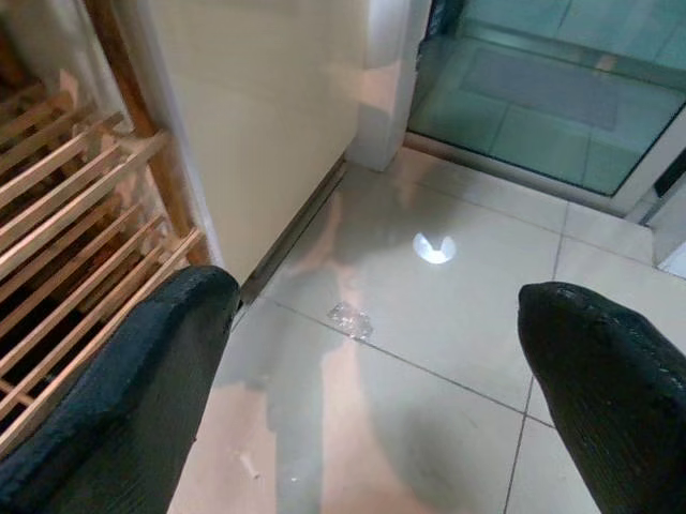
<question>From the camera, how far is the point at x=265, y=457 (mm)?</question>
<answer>~716 mm</answer>
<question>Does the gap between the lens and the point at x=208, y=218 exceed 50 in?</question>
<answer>no</answer>
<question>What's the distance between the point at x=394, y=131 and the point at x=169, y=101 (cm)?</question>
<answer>~65.6 cm</answer>
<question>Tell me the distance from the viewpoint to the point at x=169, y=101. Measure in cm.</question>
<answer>~46.3 cm</answer>
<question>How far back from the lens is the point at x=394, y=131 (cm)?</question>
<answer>~102.7 cm</answer>
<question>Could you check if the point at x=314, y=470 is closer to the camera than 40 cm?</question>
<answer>no</answer>
